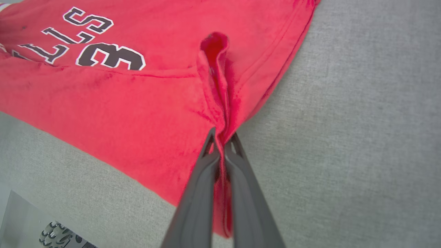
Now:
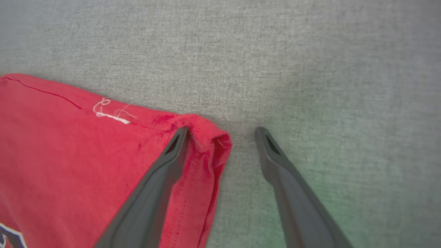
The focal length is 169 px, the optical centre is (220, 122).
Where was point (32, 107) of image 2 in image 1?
[166, 11]
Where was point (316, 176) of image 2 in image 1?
[370, 44]
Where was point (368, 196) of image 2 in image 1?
[401, 55]
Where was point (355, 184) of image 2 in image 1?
[393, 49]
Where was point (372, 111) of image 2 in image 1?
[400, 13]
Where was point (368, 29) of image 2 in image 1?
out of view
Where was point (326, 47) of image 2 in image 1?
out of view
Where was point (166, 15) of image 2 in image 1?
out of view
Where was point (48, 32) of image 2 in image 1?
out of view
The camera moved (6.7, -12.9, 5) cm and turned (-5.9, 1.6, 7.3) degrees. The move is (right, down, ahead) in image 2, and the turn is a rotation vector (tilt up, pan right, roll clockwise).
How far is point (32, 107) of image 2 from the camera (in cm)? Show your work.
Same point in image 1: (166, 11)
Lens distortion: too large to triangulate
Estimated depth ≈ 13.0 cm
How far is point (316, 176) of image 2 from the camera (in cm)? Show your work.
Same point in image 1: (370, 44)
Lens distortion: too large to triangulate
Estimated depth ≈ 8.9 cm
